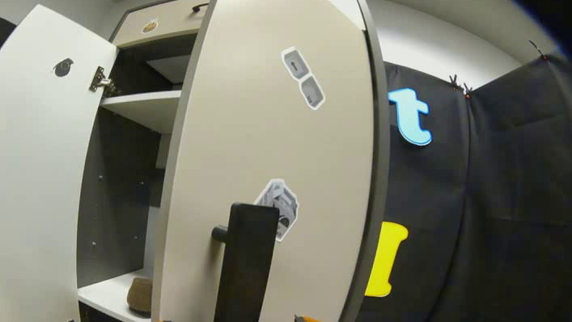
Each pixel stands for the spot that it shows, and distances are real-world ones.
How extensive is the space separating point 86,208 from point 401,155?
3.370ft

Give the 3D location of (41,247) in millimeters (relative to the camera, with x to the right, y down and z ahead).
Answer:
(-388, 140, 251)

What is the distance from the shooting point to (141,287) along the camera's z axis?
13.45 inches

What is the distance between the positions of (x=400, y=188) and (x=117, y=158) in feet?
3.073

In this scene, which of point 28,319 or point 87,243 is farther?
point 87,243

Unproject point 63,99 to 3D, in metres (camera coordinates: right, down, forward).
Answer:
(-0.363, -0.147, 0.311)

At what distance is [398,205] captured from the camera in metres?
0.919

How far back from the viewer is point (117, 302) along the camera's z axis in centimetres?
34.5

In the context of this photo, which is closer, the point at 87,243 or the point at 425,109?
the point at 87,243

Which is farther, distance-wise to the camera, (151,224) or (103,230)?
(151,224)

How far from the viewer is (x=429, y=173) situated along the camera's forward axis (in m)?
0.928

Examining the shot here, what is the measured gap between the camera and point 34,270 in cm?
22.3

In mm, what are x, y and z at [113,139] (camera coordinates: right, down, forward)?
(-369, -71, 476)

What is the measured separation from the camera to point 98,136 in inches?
16.63

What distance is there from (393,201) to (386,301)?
1.486 feet

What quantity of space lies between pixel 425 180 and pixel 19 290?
1.230 meters

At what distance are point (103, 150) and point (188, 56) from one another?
1.045 feet

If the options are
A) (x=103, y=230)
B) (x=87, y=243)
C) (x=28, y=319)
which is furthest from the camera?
(x=103, y=230)

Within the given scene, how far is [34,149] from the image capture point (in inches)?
10.07

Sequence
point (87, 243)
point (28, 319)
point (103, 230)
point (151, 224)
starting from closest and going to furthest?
point (28, 319), point (87, 243), point (103, 230), point (151, 224)

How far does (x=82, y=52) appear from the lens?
1.099ft

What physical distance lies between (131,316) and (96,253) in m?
0.186

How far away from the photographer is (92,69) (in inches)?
14.64
